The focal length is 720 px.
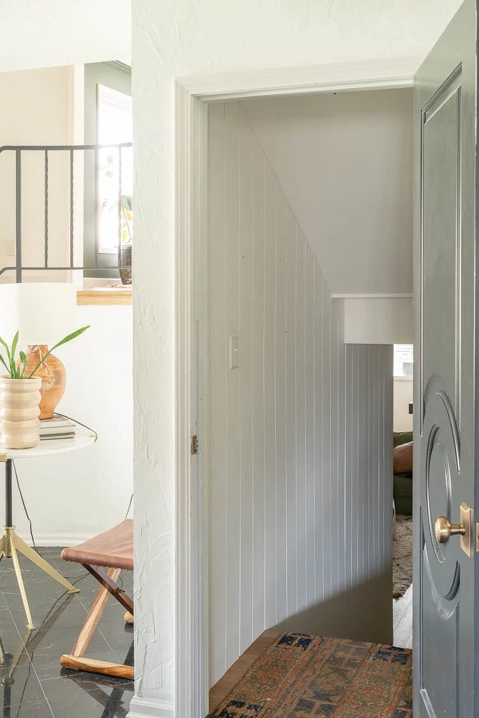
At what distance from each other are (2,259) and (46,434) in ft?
4.99

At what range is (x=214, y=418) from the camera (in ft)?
7.99

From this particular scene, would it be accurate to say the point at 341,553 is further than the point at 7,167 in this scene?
No

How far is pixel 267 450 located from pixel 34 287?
1268 millimetres

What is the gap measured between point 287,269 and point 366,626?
2298mm

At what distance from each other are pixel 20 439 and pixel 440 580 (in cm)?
215

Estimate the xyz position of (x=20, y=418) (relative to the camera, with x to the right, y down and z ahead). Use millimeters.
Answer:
(-986, 265, 3229)

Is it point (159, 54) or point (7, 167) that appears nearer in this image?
point (159, 54)

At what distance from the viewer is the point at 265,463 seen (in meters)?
2.88

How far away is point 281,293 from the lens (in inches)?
119

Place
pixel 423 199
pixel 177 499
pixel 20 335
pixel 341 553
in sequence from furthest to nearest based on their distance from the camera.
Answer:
pixel 341 553
pixel 20 335
pixel 177 499
pixel 423 199

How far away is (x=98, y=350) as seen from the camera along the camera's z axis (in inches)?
171

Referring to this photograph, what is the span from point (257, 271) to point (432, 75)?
3.83ft

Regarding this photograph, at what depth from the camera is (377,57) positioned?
2023 millimetres

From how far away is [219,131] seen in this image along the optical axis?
95.4 inches

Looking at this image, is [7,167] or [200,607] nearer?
[200,607]

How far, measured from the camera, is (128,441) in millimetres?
4309

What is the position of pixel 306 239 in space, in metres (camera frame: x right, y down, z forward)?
(0.31, -0.55, 3.33)

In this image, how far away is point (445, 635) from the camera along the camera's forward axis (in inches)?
64.5

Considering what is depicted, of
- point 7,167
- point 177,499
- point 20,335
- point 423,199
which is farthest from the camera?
point 7,167

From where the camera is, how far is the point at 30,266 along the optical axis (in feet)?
15.3

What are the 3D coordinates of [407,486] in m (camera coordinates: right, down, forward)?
(1.55, 1.17, 6.62)

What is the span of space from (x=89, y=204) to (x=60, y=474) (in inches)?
75.2
